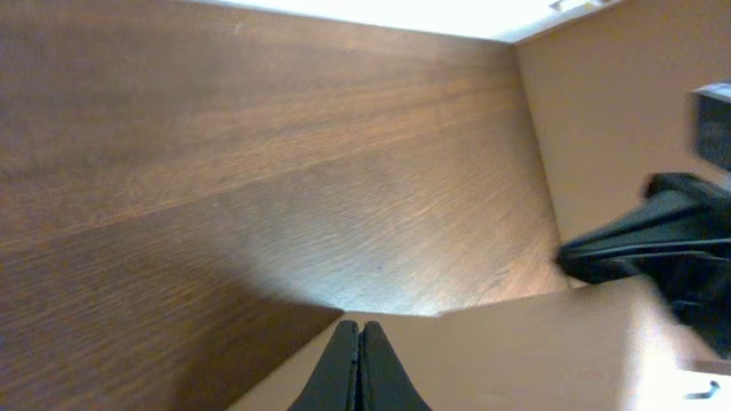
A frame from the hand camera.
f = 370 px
1. Compute the depth of the point at x=346, y=228 in camera coordinates. Give it in cm. Just the number.
37.4
2. For the point at x=80, y=381 and the point at x=451, y=204, whose distance to the camera is larger?
point at x=451, y=204
3. What distance is the point at x=663, y=231 from the camera at (cm)? Just the number.
19.8
4. What's the range from the camera to the point at x=377, y=171 (cm)? Just the number.
42.4
5. What is the depth value of the point at x=312, y=332 (cm)? Just the number.
32.3
6. How far back from the lens is the point at x=59, y=337 (cm)? Just the number.
19.8
7. distance from the point at x=346, y=228 to the point at x=663, y=231 (cm)? Just the number.
25.2
8. So how far is the point at x=312, y=332 from the point at x=451, y=204 (cm)? Just the number.
29.8
